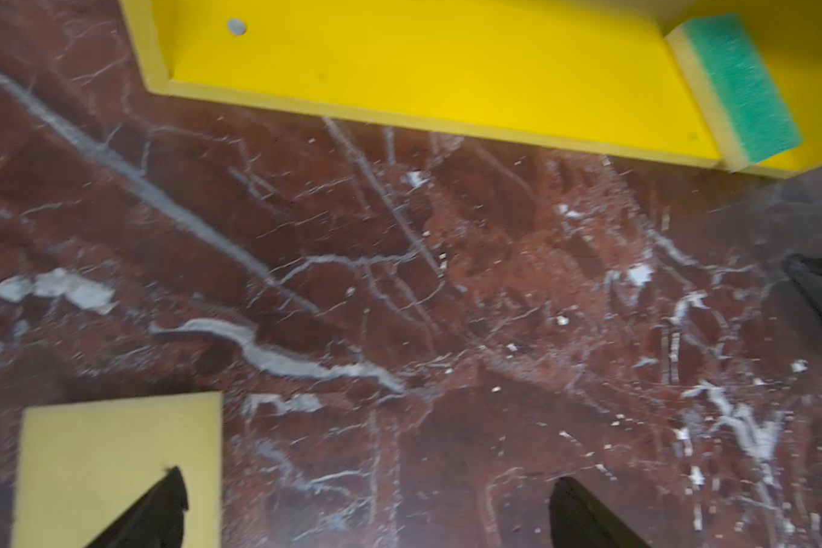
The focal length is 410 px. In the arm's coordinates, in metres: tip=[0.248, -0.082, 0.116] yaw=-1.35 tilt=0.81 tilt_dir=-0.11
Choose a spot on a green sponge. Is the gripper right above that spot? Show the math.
Green sponge: at (720, 62)
Spot straight below the gripper: (287, 454)
Error right in the image ≈ 0.315 m
Error up in the image ≈ 0.256 m
Image right, in the arm's axes = (cos(yaw), sin(yaw)) = (cos(-1.35), sin(-1.35)) = (0.219, -0.976)
Image up, in the arm's axes = (-sin(yaw), cos(yaw)) = (0.976, 0.219)
Move = error right × image right + error up × image up = 0.315 × (0.219, -0.976) + 0.256 × (0.976, 0.219) = (0.319, -0.251) m
Target = tip + move = (0.248, -0.082) + (0.319, -0.251) = (0.567, -0.333) m
Length of the move = √(0.319² + (-0.251)²) = 0.406 m
Lined up (within 0.02 m)? 0.406 ≥ 0.02, so no
